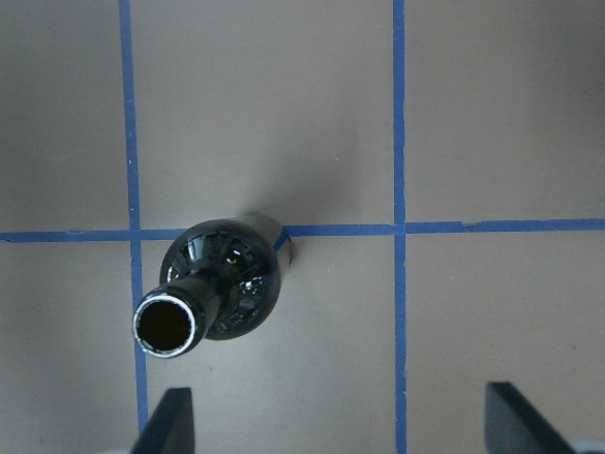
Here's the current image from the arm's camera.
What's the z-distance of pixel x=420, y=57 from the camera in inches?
16.2 in, roughly.
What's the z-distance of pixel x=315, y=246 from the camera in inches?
17.0 in, roughly.
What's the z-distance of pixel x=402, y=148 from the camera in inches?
16.5 in, roughly.
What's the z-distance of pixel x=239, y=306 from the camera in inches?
10.5 in, roughly.
